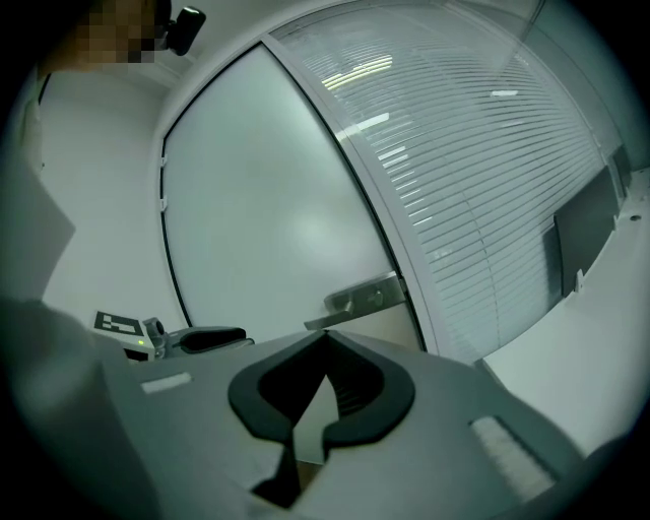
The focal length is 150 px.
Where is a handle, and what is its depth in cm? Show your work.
Position in the image: (362, 301)
Endpoints: (349, 287), (359, 317)
Apparent span = sqrt((359 - 349)^2 + (317 - 287)^2) = 32 px
True span: about 6.6 cm
Depth = focal length * true span / apparent span = 150 * 6.6 / 32 = 30.9 cm
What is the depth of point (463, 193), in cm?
24.0
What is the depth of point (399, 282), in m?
0.288
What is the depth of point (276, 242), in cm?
37.4
